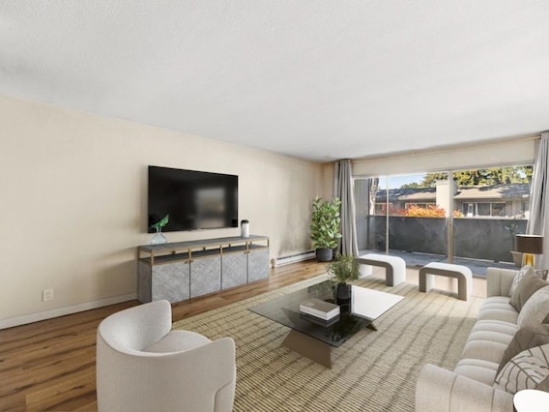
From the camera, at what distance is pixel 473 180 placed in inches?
191

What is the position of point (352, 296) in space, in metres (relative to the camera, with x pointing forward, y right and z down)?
(2.87, 0.85, 0.98)

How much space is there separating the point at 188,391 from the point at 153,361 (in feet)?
0.78

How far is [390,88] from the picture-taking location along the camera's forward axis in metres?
2.60

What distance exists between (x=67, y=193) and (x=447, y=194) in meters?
6.16

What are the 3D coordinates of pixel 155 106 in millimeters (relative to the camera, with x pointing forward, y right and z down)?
(3209, -1412, -1177)

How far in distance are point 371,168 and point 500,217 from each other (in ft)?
8.39

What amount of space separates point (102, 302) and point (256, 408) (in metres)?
2.74

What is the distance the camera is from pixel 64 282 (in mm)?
3252

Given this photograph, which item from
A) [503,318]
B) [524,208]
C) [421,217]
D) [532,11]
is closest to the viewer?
[532,11]

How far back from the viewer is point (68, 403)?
182 centimetres

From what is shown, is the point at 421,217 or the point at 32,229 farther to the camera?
the point at 421,217

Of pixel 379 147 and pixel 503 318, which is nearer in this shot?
pixel 503 318

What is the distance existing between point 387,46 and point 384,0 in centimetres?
48

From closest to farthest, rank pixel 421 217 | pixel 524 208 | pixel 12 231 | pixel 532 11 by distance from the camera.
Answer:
1. pixel 532 11
2. pixel 12 231
3. pixel 524 208
4. pixel 421 217

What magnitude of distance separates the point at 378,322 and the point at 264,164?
12.0 ft

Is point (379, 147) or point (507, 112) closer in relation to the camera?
point (507, 112)

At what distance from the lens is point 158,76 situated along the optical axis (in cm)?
245

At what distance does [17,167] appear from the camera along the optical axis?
2.99 meters

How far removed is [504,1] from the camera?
1.47 metres

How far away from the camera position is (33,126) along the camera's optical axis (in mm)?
3075

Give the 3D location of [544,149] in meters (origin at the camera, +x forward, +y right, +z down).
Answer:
(3.98, 4.14, -0.87)

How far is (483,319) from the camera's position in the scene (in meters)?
2.19
